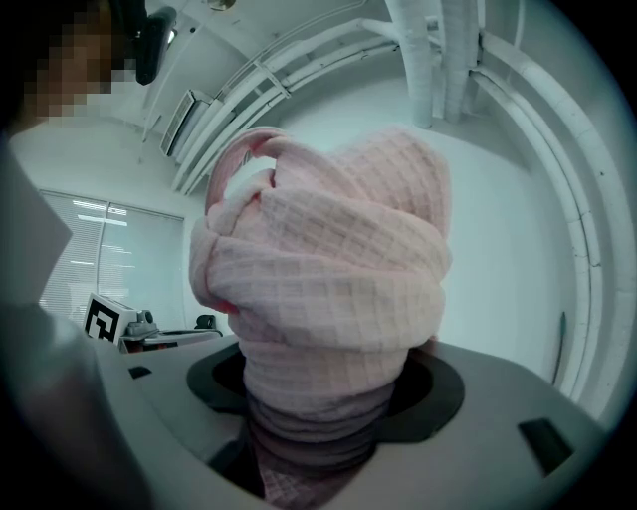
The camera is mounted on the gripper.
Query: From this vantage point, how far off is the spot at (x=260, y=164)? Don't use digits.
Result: one hundred twenty-three centimetres
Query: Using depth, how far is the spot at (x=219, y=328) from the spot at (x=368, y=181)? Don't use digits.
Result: two hundred seven centimetres
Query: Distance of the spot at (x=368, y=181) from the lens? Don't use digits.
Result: six centimetres
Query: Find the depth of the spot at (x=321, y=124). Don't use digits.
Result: ninety centimetres
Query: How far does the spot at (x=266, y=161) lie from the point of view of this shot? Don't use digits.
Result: one hundred eighteen centimetres
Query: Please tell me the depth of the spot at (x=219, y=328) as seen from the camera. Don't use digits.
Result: one hundred forty-eight centimetres
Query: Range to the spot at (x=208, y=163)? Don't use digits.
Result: one hundred thirty-two centimetres
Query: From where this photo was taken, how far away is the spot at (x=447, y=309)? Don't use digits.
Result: fifty centimetres
